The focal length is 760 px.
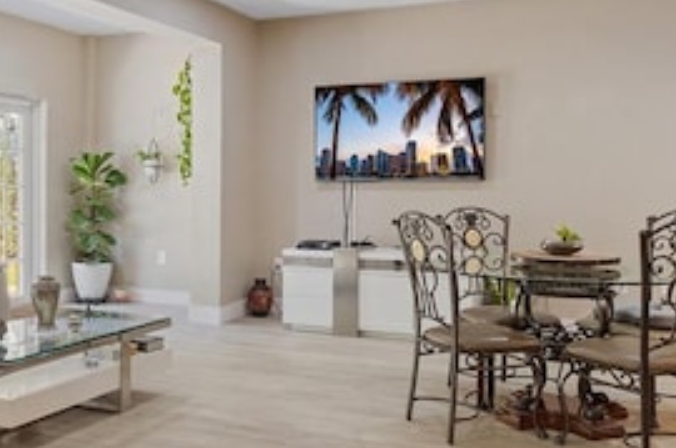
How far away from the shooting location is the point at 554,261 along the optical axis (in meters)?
3.84

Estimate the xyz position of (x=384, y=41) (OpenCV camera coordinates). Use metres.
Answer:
(0.37, -1.56, 6.37)

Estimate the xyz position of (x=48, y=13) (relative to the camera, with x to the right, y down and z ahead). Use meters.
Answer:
(-2.57, -1.87, 6.36)

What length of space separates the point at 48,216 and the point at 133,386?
134 inches

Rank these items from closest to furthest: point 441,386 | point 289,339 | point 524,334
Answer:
point 524,334 → point 441,386 → point 289,339

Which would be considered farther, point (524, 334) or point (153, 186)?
point (153, 186)

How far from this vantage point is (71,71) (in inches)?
283

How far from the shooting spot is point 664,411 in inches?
163

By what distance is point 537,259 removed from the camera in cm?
395

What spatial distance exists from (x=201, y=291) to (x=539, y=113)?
10.2 feet

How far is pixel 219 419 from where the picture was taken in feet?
12.5

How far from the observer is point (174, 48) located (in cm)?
706

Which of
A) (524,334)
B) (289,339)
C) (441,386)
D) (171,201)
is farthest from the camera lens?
(171,201)

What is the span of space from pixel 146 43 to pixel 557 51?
378 cm

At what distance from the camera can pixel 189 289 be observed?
7.20m

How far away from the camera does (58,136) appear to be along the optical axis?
23.2ft

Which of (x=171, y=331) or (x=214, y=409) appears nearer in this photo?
(x=214, y=409)

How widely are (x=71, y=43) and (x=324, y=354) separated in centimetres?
411

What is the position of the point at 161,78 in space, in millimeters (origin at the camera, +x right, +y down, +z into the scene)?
(-1737, -1424, 7145)

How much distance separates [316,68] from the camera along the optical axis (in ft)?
21.6

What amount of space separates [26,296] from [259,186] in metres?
2.38

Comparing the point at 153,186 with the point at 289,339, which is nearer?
the point at 289,339

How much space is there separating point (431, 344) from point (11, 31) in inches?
191
